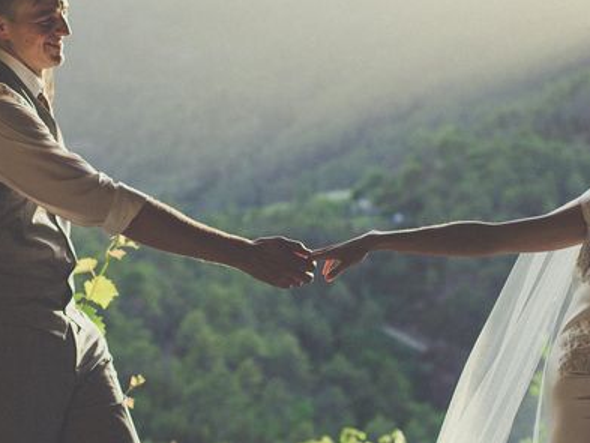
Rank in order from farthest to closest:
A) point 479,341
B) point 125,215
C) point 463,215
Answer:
point 463,215 → point 479,341 → point 125,215

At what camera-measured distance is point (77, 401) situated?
2826mm

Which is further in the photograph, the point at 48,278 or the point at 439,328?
the point at 439,328

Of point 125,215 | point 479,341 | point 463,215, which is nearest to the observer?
point 125,215

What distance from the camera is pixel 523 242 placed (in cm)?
305

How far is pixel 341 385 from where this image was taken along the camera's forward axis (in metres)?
6.79

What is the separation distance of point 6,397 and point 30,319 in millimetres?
173

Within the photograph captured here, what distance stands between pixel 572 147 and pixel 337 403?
186cm

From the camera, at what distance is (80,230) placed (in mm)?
7036

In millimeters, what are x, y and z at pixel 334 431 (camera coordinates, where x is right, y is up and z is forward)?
(210, -1130, 6699)

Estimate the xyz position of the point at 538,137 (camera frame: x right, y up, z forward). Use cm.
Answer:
(131, 45, 672)

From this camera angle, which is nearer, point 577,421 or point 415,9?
point 577,421

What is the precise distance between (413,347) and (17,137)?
14.4ft

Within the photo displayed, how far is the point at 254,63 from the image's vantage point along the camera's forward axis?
23.0ft

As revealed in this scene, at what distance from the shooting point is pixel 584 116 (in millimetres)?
6736

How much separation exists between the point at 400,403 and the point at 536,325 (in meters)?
3.68

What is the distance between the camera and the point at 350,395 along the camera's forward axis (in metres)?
6.79

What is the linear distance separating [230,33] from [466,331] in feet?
6.88

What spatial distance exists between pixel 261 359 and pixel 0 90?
418 cm

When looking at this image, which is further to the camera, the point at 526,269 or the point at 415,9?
the point at 415,9

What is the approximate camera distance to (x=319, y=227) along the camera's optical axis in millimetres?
6824

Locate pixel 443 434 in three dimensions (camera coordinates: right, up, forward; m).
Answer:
(0.38, -0.54, 3.15)

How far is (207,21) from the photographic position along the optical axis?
7011 mm
